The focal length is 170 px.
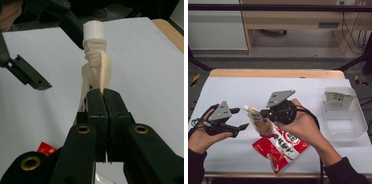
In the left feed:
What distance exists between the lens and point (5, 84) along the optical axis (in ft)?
1.069

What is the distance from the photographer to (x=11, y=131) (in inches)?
10.73

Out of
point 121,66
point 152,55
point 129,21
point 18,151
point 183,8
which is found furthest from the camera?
point 183,8

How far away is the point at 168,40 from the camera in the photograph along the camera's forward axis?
1.574 ft

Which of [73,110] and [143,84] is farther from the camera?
[143,84]

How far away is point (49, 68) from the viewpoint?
1.197ft

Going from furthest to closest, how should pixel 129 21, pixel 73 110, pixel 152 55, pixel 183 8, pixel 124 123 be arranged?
pixel 183 8 → pixel 129 21 → pixel 152 55 → pixel 73 110 → pixel 124 123

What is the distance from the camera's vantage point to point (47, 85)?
0.515ft

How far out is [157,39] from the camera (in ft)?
1.570

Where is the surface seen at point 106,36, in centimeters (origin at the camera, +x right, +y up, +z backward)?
(4.1, 15.3, -45.9)

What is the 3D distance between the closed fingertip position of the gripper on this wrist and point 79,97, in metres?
0.219

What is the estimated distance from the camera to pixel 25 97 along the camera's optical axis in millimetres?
314

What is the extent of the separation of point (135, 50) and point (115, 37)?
0.229 ft

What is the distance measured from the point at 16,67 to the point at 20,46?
0.280 meters

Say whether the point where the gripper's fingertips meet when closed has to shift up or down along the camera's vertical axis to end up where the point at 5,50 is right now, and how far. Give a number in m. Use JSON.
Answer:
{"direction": "up", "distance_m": 0.043}

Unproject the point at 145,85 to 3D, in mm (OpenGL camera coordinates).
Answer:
(117, 14, -370)

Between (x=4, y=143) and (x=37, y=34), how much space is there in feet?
0.951

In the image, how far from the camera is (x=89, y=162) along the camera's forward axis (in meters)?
0.052

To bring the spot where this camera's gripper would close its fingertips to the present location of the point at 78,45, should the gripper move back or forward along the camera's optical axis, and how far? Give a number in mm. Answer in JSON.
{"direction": "forward", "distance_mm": 89}

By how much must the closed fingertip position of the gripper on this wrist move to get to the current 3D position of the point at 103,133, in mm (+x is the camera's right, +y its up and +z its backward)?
(0, -13, 35)

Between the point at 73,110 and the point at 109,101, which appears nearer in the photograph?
the point at 109,101

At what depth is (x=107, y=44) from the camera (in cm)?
43.9

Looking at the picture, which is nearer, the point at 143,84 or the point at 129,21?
the point at 143,84

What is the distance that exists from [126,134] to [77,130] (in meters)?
0.021

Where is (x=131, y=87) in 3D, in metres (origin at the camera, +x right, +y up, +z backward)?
(0.085, 0.009, -0.361)

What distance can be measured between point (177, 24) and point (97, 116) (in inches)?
70.00

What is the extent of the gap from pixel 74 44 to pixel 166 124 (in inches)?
11.11
